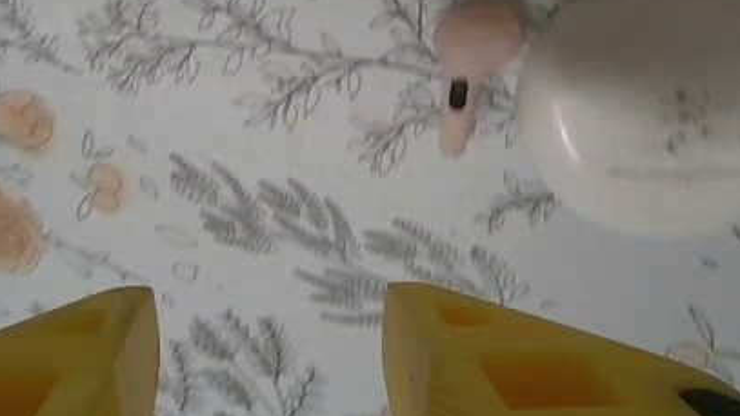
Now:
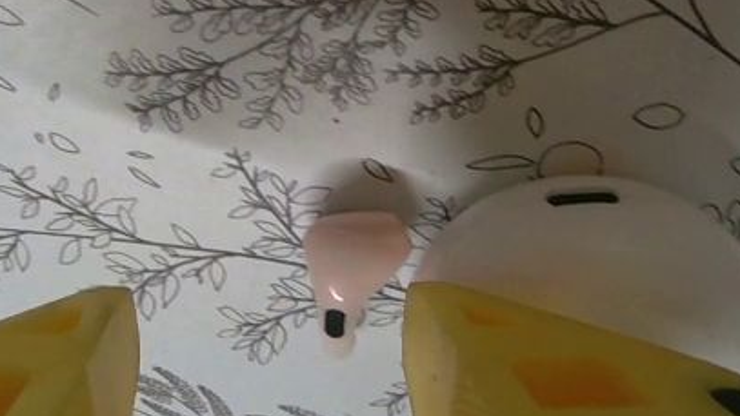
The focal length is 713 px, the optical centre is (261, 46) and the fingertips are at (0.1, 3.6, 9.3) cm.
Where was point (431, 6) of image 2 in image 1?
out of view
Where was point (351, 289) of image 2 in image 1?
[471, 74]
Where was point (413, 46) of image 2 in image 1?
out of view
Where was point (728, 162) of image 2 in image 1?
out of view
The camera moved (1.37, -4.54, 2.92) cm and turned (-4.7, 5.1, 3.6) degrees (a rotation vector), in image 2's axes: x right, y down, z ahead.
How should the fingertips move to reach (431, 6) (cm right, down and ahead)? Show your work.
In image 1: out of view, so can't triangulate
Estimated depth ~ 9.5 cm
Right of the camera = (x - centre x) * depth / focal length = (431 - 261) * 9.5 / 713 = 2.3 cm
Down from the camera = (y - centre y) * depth / focal length = (6 - 46) * 9.5 / 713 = -0.5 cm
Offset = (right, down, depth) - fingertips = (2.3, -0.5, 9.5) - (0.1, 3.6, 9.3) = (2.2, -4.1, 0.2) cm
Is that point where the fingertips would close? no
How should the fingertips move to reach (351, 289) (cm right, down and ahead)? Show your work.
In image 1: (471, 74)
Lens distortion: small
Corrected for the turn = (471, 74) rotated by (4.7, -5.1, -3.6) degrees = (403, 5)
Shift in y = 5 - 289 = -284 px
Pixels from centre = 5 - 46 = -41 px
Depth = (focal length * move down - pixels from centre * move ahead) / shift = (713 * (-4.54) - (-41) * 2.92) / (-284) = (-3237.02 - (-119.72)) / (-284) = -3117.3 / (-284) = 11.0 cm
Right of the camera = (x - centre x) * depth / focal length = (351 - 261) * 11.0 / 713 = 1.4 cm
Down from the camera = (y - centre y) * depth / focal length = (289 - 46) * 11.0 / 713 = 3.7 cm
Offset = (right, down, depth) - fingertips = (1.4, 3.7, 11.0) - (0.1, 3.6, 9.3) = (1.3, 0.1, 1.7) cm
Is that point where the fingertips would close? maybe
